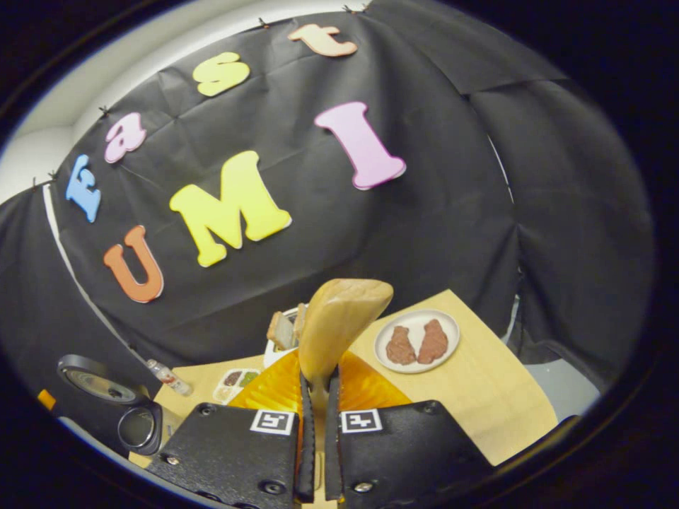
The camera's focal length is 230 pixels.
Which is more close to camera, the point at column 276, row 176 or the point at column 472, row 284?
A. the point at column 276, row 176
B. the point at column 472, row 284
A
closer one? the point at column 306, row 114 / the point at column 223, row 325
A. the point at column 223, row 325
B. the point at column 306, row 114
B
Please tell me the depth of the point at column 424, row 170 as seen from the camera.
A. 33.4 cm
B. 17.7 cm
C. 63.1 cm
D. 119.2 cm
C
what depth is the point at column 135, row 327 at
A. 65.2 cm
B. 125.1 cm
A
